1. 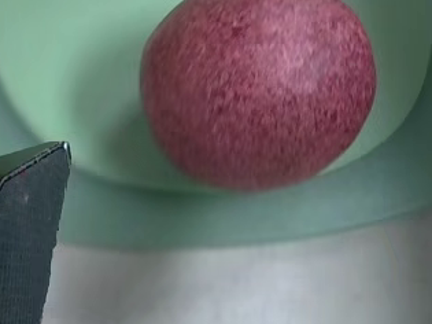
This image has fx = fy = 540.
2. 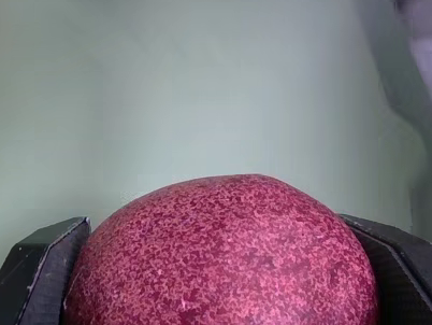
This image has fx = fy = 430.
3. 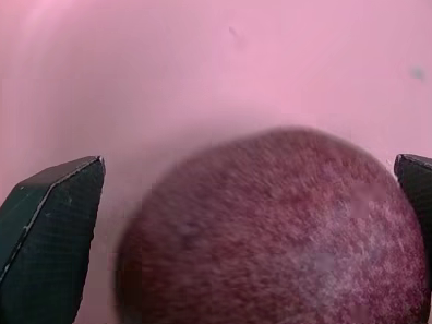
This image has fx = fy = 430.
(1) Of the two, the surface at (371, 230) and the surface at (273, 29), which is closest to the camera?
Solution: The surface at (371, 230).
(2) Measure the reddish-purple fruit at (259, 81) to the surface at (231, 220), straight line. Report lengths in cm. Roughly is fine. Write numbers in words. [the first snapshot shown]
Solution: Six centimetres.
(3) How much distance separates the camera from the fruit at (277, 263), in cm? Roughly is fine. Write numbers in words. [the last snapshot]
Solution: Seven centimetres.
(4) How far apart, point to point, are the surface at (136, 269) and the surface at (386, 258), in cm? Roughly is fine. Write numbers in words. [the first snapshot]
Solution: Eight centimetres.
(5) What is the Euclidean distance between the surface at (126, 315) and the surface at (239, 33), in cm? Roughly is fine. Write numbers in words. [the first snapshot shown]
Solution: Nine centimetres.
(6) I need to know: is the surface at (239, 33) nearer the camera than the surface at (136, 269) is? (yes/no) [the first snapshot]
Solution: Yes.
